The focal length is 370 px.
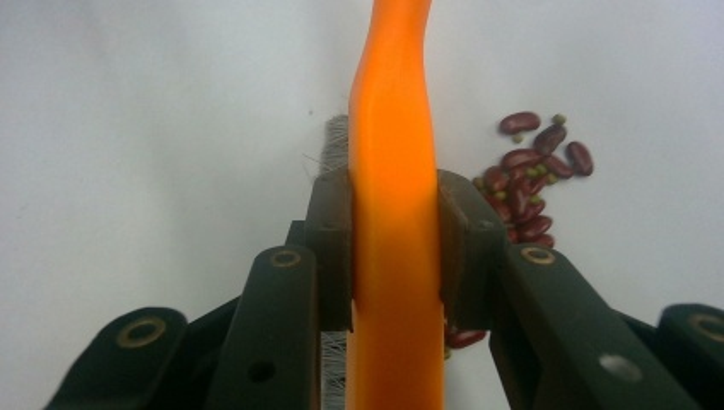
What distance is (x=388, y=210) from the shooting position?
85mm

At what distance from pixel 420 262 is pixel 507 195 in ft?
0.262

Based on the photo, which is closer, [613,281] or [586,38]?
[613,281]

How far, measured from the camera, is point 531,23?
17.0cm

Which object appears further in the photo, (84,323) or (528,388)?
(84,323)

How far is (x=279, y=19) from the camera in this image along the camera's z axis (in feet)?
0.594

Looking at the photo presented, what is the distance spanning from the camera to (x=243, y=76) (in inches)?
6.94

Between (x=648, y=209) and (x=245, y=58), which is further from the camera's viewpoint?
(x=245, y=58)

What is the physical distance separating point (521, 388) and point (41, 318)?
0.630 ft

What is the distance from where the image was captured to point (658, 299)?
0.142m

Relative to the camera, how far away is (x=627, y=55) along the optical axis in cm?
16.4

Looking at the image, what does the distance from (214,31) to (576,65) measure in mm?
171

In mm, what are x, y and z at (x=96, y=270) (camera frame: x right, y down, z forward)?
(-117, 29, 162)

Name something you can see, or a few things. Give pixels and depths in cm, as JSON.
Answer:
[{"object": "handle", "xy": [397, 128], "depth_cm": 8.0}]

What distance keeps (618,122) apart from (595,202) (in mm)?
38

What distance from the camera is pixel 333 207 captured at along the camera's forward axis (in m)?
0.083

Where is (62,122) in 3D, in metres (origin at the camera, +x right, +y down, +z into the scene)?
(-0.145, -0.040, 0.179)

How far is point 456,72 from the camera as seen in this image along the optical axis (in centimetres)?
16.8
